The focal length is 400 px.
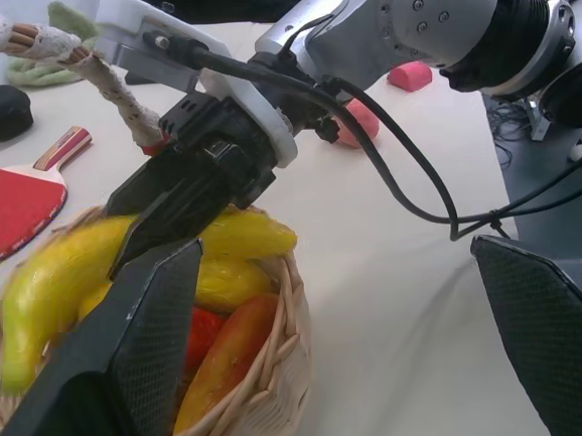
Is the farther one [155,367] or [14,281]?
[14,281]

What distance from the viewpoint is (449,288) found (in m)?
0.338

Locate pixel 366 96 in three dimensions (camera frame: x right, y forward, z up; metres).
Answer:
(0.043, 0.230, 0.070)

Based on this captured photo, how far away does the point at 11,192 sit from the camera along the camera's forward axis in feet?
1.604

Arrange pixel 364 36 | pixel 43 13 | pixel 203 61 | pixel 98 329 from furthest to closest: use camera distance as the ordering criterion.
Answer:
pixel 43 13 → pixel 364 36 → pixel 203 61 → pixel 98 329

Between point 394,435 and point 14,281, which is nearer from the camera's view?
point 14,281

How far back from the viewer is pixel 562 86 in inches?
9.56

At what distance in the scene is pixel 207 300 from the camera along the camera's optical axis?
272 millimetres

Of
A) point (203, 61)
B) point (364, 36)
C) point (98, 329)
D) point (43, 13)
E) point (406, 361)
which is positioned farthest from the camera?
point (43, 13)

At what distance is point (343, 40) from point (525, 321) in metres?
0.185

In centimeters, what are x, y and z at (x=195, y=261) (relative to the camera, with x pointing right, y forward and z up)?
(-2.3, 9.5, -1.0)

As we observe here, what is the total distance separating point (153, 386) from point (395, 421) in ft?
0.808

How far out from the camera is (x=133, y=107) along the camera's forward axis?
20.3cm

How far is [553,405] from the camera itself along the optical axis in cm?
7.1

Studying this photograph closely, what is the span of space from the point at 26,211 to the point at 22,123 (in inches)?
8.98

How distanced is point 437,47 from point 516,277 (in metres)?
0.184

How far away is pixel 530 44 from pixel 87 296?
28.2 centimetres

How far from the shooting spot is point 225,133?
0.192 meters

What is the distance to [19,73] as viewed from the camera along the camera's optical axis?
0.724m

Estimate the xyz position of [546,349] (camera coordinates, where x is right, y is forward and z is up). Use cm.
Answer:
(4.7, 7.3, -2.5)

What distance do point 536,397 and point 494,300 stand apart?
23 millimetres

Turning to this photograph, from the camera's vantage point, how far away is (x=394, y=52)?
0.232 m

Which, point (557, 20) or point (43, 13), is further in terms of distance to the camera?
point (43, 13)
